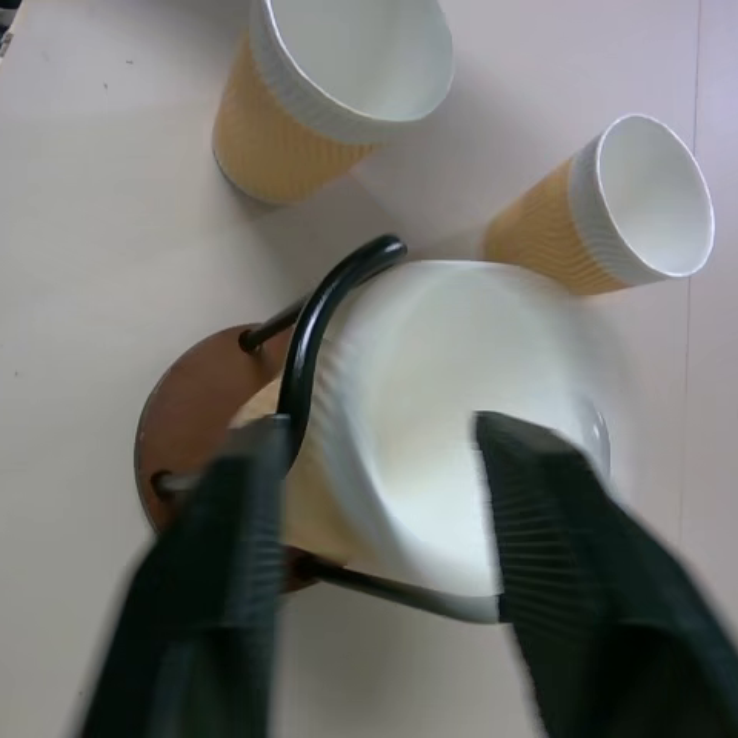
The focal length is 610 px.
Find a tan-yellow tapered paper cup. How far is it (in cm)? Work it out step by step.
Location: (621, 177)
Opposite edges: (558, 166), (649, 282)
Size in pixels = √((649 - 558)² + (282 - 166)²) = 147 px
Real size ≈ 6.2 cm
Distance = focal length · real size / size in pixels = 610 · 6.2 / 147 = 25.7 cm
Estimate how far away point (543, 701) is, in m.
0.074
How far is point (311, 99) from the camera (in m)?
0.190
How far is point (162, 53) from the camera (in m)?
0.261
